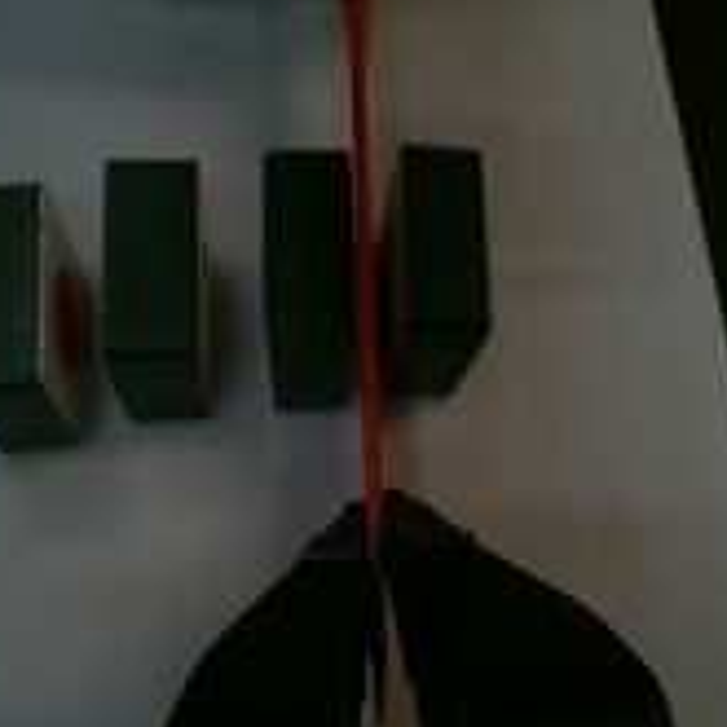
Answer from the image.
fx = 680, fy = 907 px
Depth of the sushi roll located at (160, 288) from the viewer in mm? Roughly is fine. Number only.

138

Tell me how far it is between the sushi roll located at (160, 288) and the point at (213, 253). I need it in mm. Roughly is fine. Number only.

44

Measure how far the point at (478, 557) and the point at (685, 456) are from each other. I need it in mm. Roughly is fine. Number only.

100

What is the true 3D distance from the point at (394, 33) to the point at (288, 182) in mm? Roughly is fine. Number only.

79

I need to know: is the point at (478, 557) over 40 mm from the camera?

Yes

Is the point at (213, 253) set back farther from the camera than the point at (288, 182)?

Yes

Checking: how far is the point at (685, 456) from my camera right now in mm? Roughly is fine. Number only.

181

